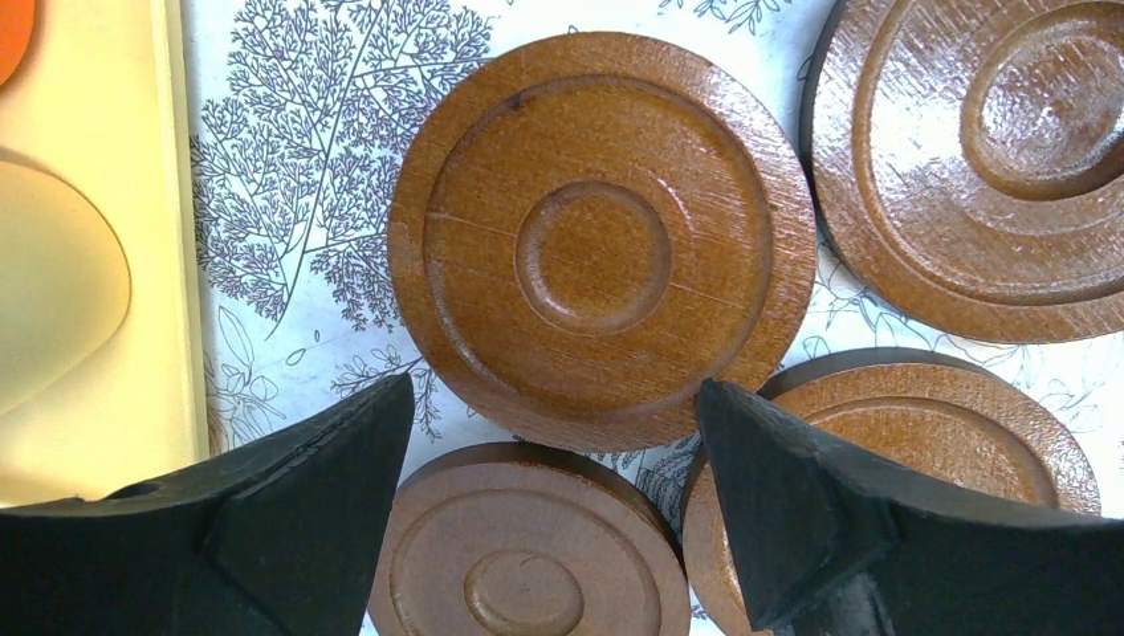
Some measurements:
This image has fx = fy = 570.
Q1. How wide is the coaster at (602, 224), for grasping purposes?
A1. 4.2 inches

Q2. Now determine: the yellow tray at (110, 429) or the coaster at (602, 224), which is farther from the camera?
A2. The yellow tray

